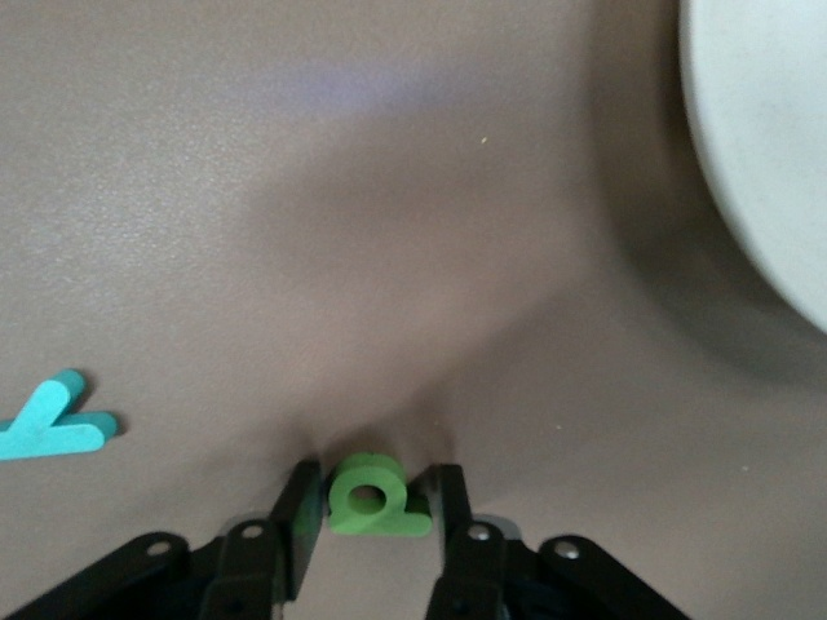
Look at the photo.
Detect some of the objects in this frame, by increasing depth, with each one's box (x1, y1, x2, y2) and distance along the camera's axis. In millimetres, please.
white round plate: [681, 0, 827, 331]; 129 mm
turquoise plastic letter: [0, 369, 118, 460]; 138 mm

